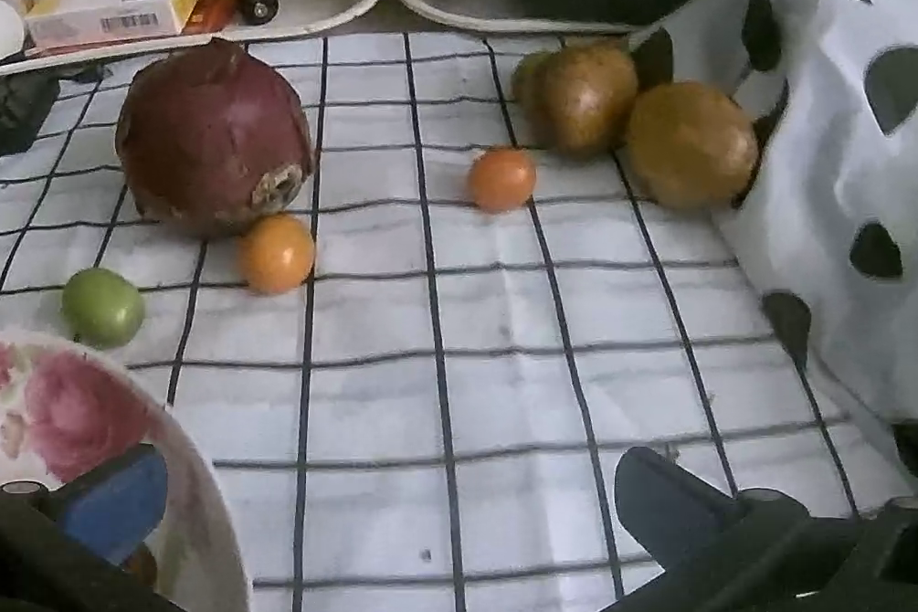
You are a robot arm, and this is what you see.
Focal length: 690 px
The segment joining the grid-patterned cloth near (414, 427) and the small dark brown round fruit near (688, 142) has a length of sixteen centimetres.
